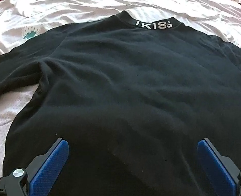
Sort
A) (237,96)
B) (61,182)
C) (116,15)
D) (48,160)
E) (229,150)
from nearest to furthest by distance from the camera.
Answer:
1. (48,160)
2. (61,182)
3. (229,150)
4. (237,96)
5. (116,15)

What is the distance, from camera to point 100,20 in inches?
12.70

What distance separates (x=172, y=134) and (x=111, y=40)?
0.685ft

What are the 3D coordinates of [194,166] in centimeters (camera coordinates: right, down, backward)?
(8.6, 8.2, -15.9)

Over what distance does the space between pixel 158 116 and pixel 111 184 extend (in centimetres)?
10.0

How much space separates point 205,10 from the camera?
44.8cm

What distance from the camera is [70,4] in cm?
38.7

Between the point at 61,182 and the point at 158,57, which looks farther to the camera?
the point at 158,57

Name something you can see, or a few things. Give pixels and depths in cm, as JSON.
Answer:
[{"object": "black short-sleeved shirt", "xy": [132, 92], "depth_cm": 21.9}]

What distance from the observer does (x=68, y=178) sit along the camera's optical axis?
142 mm

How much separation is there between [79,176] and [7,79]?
0.607 feet

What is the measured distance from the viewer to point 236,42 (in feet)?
1.129

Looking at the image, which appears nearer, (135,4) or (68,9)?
(68,9)

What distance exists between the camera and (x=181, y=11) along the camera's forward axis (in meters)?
0.414

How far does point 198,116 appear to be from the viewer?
201 millimetres

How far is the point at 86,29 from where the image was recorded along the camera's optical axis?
0.306 m

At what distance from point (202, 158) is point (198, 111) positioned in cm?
12.3

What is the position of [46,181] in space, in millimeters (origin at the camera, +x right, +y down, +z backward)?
(-45, 49, -78)
